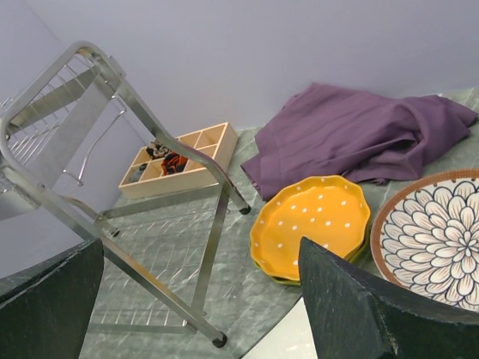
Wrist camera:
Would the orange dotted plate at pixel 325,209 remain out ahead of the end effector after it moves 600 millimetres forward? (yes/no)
No.
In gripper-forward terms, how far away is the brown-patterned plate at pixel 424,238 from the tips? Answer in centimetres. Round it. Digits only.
17
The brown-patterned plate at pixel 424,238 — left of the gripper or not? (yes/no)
No.
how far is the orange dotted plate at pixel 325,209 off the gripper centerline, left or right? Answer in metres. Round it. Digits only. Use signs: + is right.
0.19
